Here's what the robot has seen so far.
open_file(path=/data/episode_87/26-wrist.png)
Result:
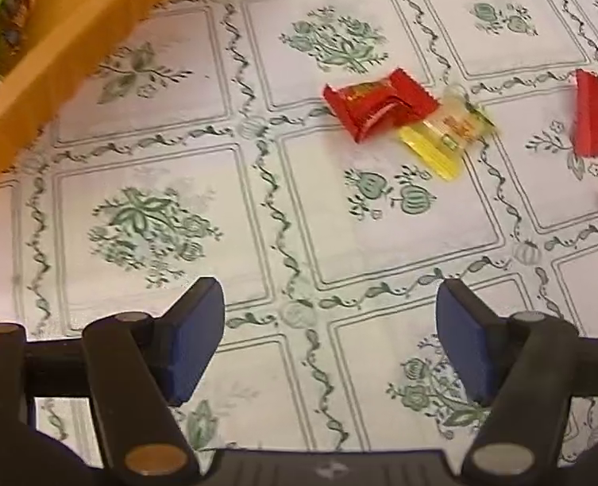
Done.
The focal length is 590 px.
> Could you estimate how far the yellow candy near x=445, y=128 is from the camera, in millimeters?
The depth is 255 millimetres.
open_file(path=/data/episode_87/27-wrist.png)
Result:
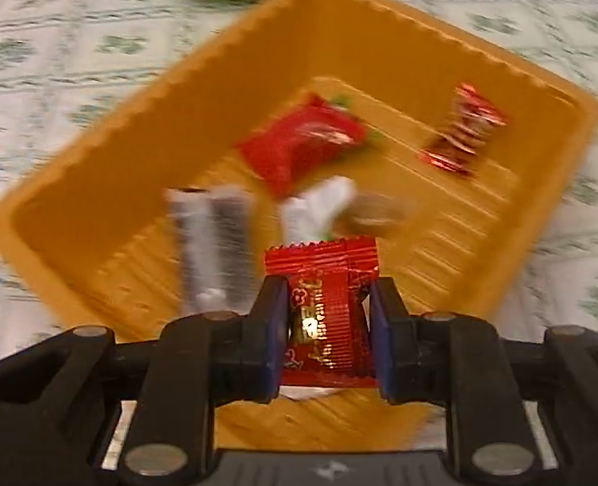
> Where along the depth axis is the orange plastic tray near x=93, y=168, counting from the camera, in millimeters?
Estimated at 292 millimetres.
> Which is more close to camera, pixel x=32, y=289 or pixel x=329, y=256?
Pixel x=329, y=256, it seems.
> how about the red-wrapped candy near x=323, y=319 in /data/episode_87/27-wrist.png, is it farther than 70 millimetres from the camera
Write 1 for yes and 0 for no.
1
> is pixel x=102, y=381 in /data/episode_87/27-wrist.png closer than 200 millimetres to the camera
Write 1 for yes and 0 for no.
1
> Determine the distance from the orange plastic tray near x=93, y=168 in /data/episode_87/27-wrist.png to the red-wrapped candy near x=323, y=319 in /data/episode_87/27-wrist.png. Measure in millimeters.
Best guess: 193 millimetres.
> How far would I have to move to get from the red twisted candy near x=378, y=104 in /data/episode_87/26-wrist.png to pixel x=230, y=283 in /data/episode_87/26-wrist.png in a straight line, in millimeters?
Around 99 millimetres, point to point.
